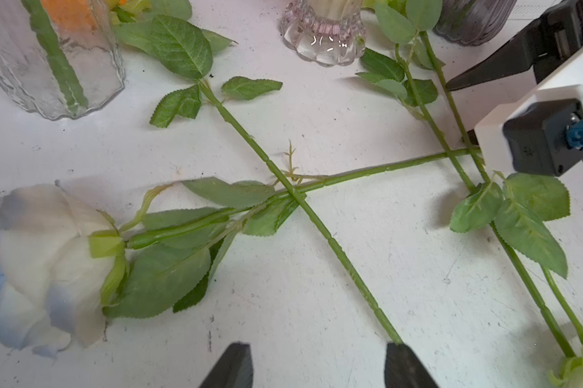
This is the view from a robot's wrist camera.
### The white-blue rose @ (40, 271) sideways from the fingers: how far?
left by 12 centimeters

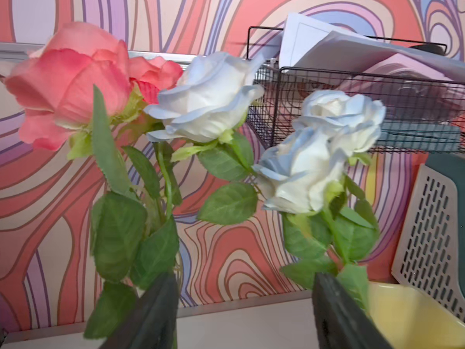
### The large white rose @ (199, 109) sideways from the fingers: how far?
left by 3 centimeters

